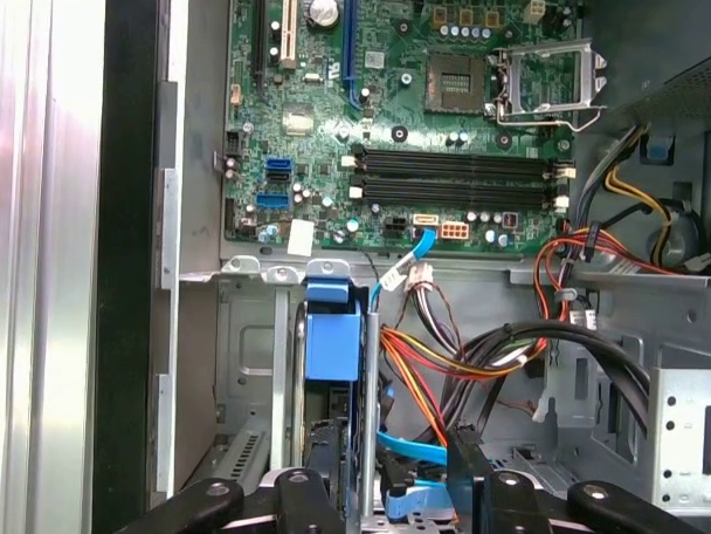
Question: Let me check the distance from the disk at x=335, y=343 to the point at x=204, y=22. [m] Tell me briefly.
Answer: About 0.208 m, straight-line.

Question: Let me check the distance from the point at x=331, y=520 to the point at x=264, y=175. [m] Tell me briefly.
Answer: About 0.271 m, straight-line.

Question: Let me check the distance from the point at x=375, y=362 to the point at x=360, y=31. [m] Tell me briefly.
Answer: About 0.249 m, straight-line.

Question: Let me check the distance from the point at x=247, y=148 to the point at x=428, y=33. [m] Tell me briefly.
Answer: About 0.155 m, straight-line.

